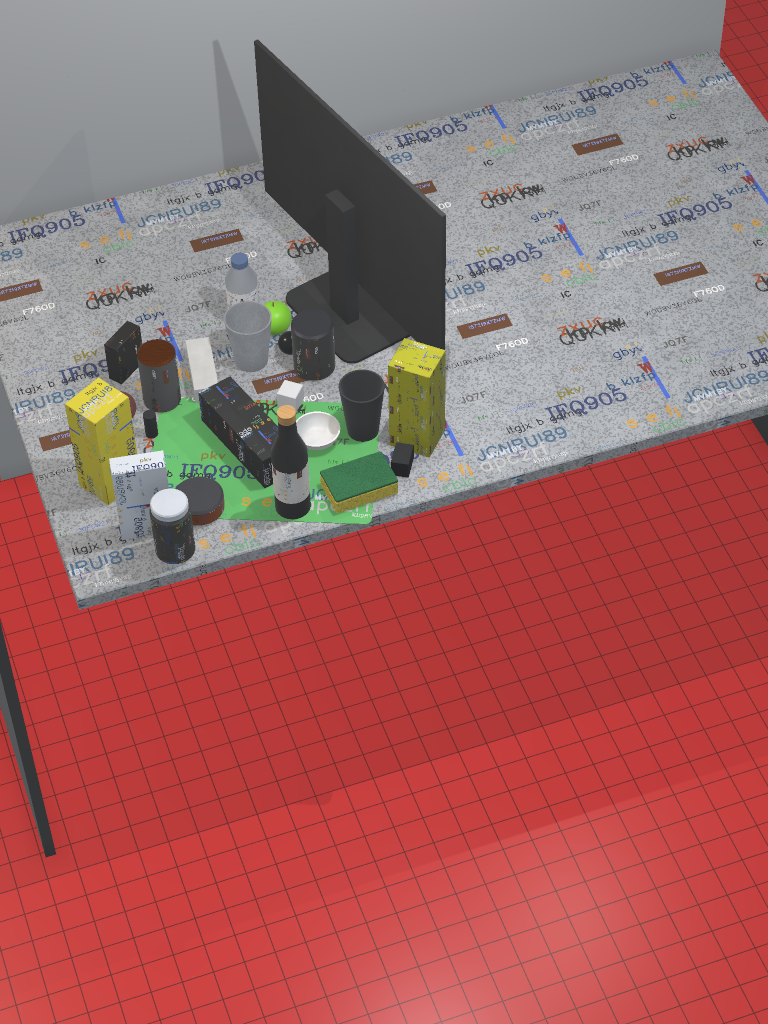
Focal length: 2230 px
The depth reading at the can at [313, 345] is 3.9 m.
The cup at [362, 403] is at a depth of 3.7 m.
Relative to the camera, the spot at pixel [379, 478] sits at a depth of 3.7 m.
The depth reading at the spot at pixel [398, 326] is 4.0 m.
